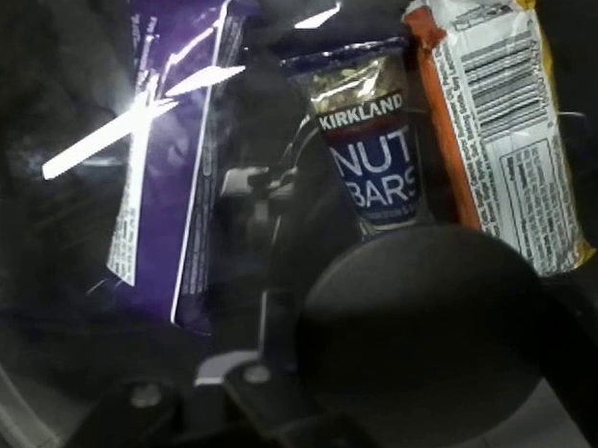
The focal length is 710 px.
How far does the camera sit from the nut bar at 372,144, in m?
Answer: 0.247 m
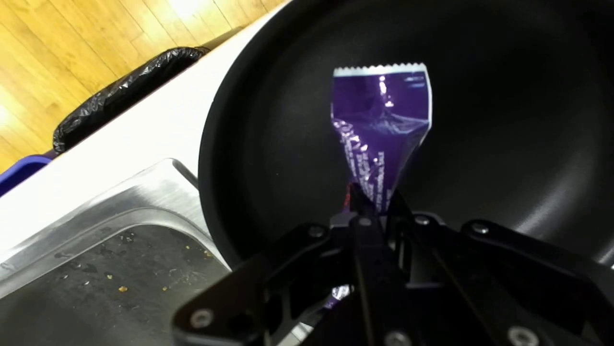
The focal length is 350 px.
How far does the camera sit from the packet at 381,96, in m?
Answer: 0.145 m
